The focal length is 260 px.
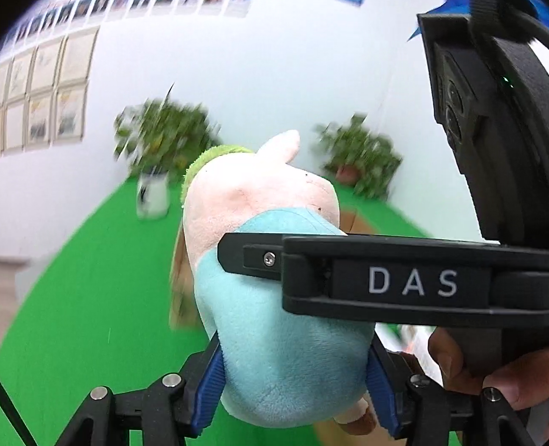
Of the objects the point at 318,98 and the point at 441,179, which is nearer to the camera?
the point at 441,179

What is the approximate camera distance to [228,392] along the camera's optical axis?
89 mm

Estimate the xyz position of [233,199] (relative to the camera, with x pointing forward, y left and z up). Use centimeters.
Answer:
(13.3, 2.1, 1.2)

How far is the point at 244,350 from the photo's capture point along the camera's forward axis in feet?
0.29

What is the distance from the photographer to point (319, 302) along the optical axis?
0.206 feet

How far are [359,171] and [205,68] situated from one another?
85.7cm

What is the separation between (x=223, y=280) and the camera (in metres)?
0.11

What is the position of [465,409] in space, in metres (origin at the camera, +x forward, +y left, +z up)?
(0.047, -0.057, -0.054)

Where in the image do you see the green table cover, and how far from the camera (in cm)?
(94, 305), 30.0 cm

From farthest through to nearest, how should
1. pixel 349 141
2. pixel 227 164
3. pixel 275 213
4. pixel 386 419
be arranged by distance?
pixel 349 141 > pixel 227 164 > pixel 275 213 > pixel 386 419

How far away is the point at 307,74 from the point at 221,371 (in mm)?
1295

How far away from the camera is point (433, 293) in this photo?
4.8 centimetres

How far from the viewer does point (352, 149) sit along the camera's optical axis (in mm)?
1117

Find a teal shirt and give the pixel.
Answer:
[276, 305]

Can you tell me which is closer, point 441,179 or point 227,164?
point 227,164

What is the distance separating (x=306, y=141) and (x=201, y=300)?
1.26 metres

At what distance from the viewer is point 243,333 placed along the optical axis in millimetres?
91

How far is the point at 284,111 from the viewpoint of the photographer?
118.0cm
